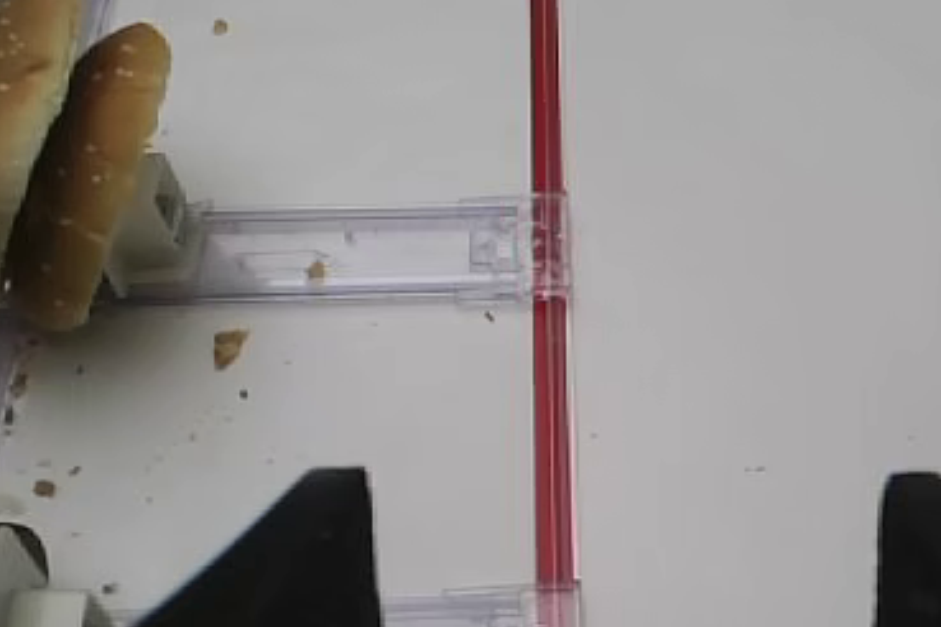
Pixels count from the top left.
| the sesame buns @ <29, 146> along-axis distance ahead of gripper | 15.0 centimeters |
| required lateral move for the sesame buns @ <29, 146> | Left |
